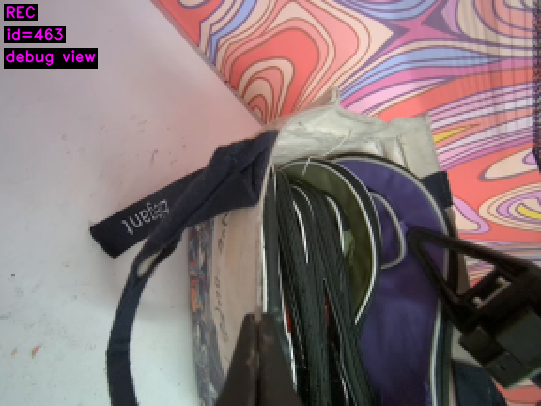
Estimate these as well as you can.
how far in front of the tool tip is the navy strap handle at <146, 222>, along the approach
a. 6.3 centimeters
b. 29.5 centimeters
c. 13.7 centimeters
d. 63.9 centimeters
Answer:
c.
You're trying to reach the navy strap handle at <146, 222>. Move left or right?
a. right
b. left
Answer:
b.
